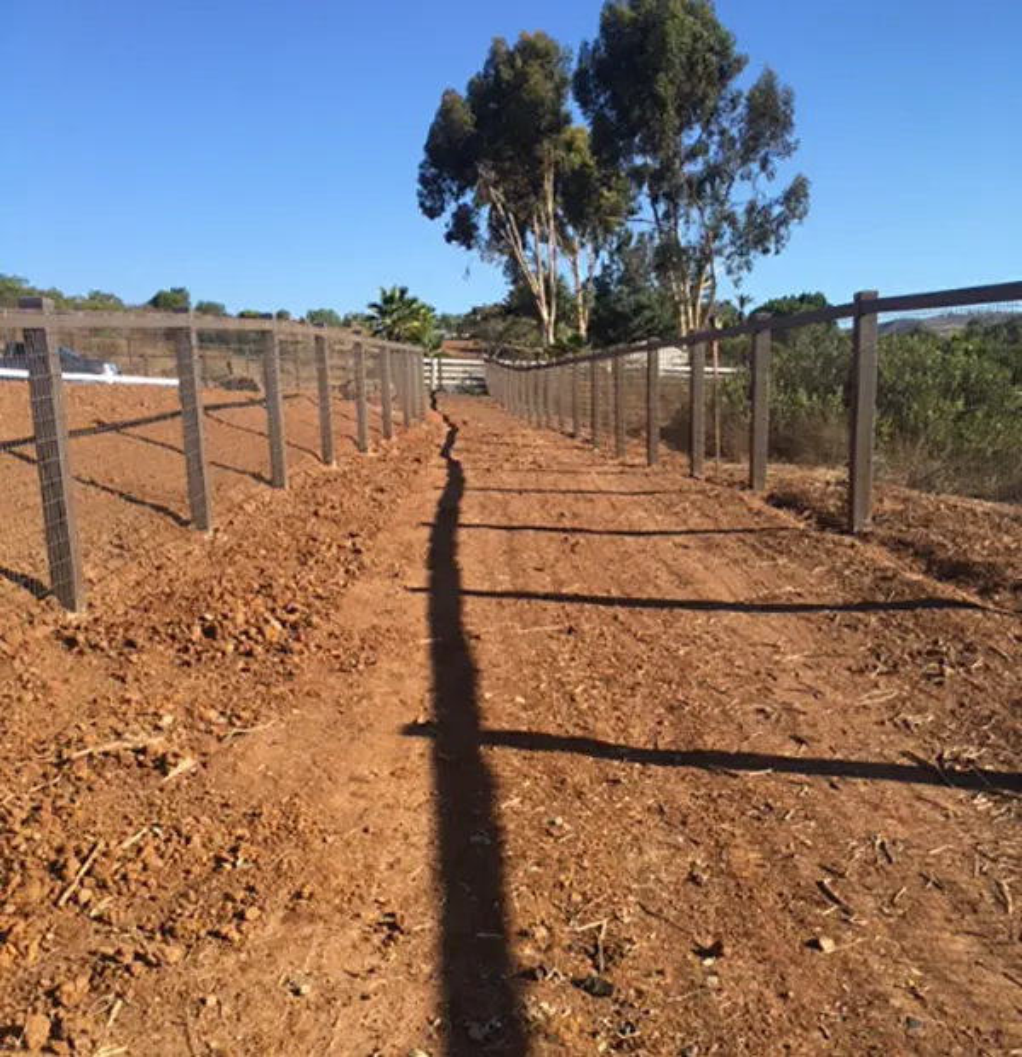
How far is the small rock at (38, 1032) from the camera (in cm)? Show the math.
Endpoints: (38, 1013), (33, 1056)
True size: about 9.6 cm
Size in the image = sqrt((38 - 33)^2 + (1056 - 1013)^2) = 43 px
Focal length: about 1080 px
Distance = focal length * true size / size in the image = 1080 * 9.6 / 43 = 241.1 cm
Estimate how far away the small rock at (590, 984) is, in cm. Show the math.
Endpoints: (573, 978), (609, 997)
True size: about 9.9 cm
Size in the image = sqrt((609 - 573)^2 + (997 - 978)^2) = 41 px
Distance = focal length * true size / size in the image = 1080 * 9.9 / 41 = 260.8 cm
